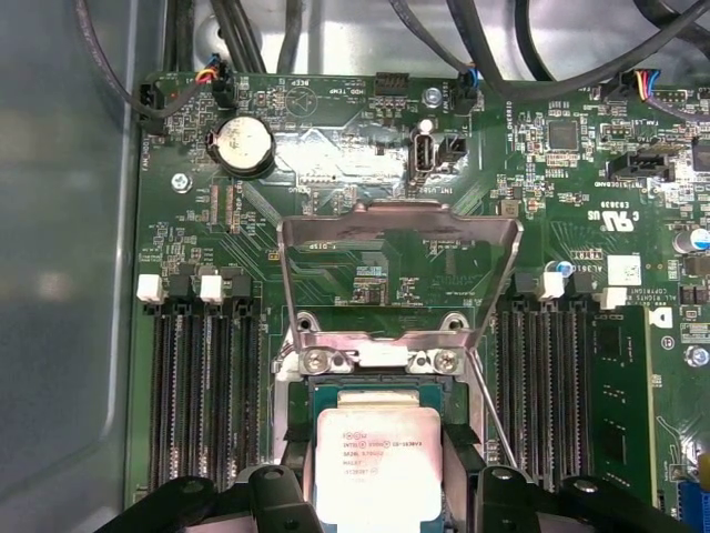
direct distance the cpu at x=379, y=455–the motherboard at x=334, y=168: 4 in.
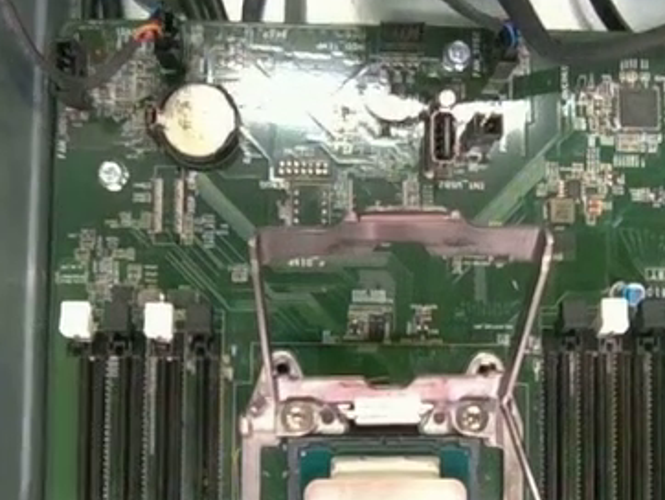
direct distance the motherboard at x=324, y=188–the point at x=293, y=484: 3 in.
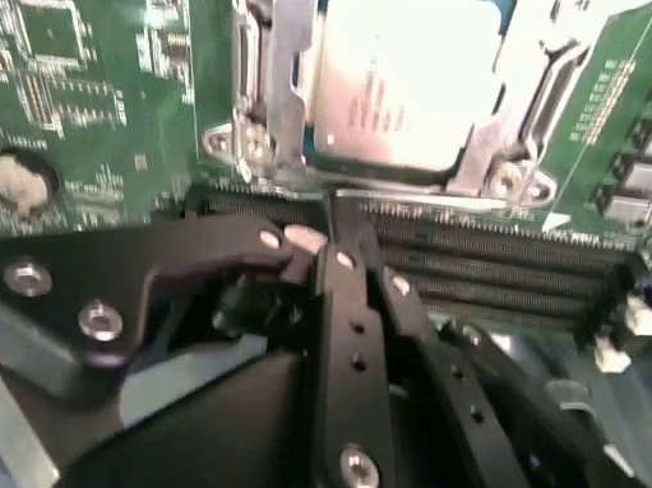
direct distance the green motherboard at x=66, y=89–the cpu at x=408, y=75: 4 in.
